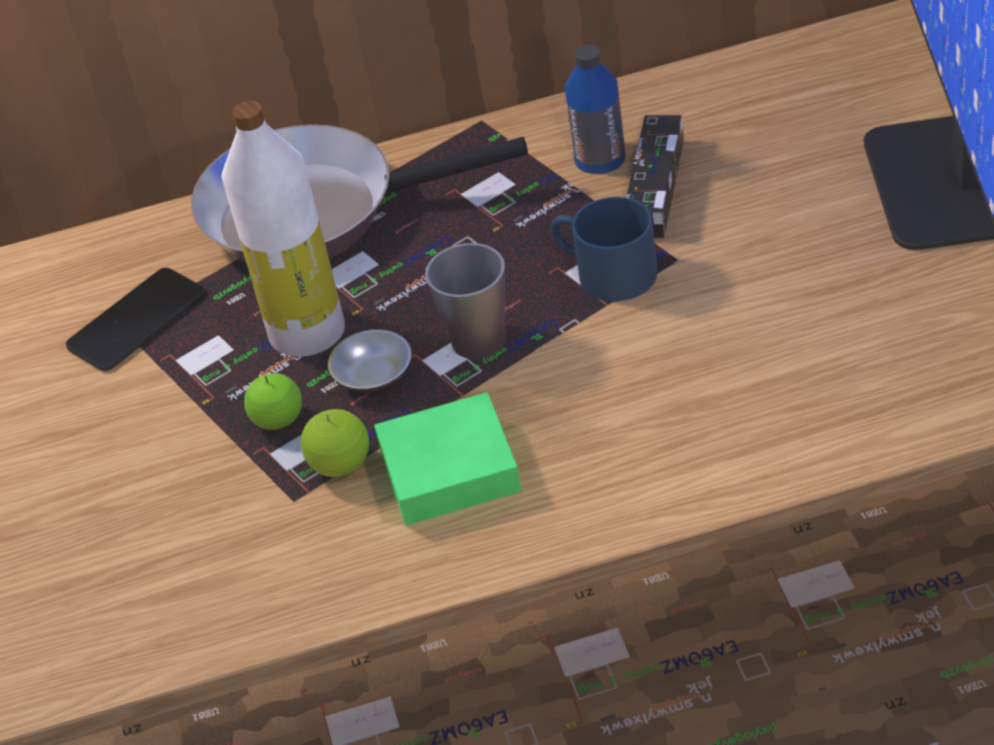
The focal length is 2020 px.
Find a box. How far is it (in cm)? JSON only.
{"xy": [657, 167], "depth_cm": 235.3}
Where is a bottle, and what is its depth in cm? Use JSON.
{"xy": [594, 113], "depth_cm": 235.9}
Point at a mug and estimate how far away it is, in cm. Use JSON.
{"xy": [612, 247], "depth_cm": 220.3}
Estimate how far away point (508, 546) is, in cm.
202.1
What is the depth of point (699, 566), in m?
2.864
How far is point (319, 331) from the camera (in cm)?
224.4
